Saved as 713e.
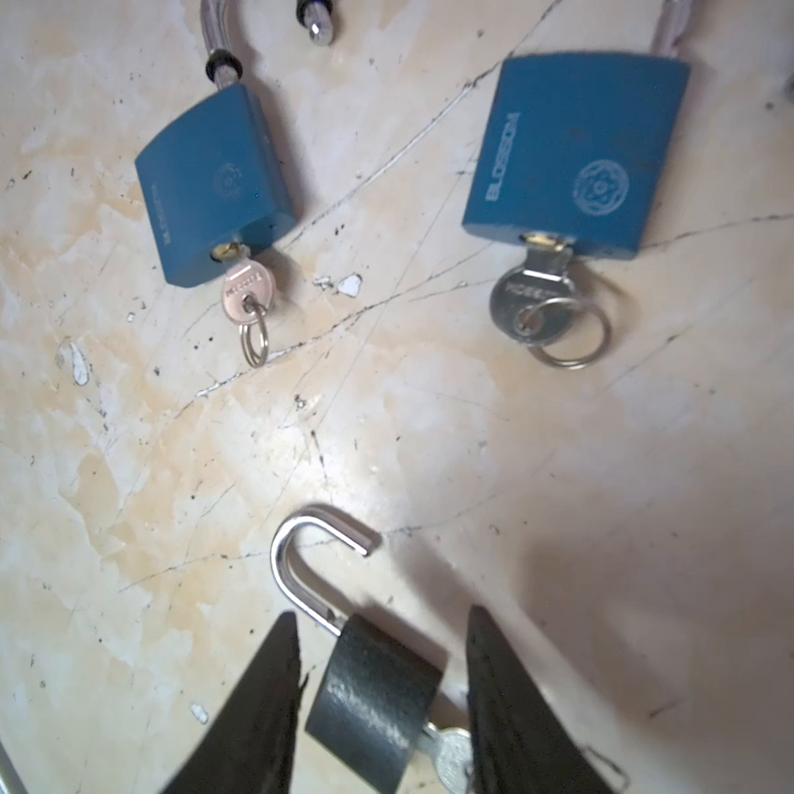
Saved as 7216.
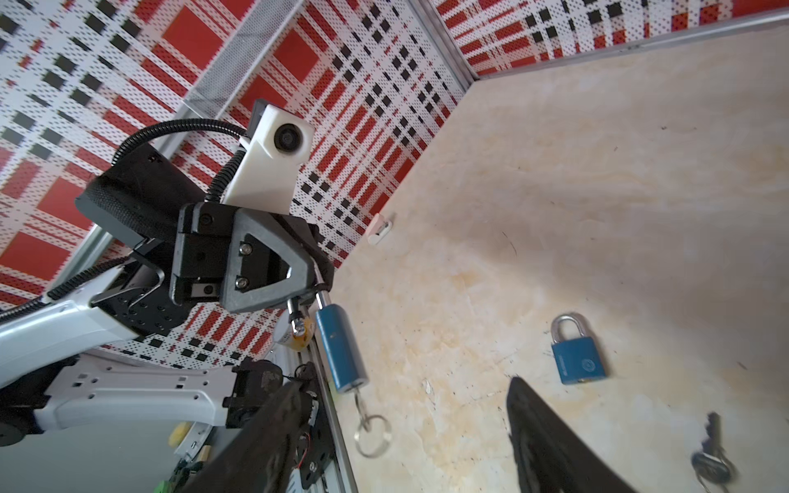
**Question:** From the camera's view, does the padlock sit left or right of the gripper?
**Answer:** right

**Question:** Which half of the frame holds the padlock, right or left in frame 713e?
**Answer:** right

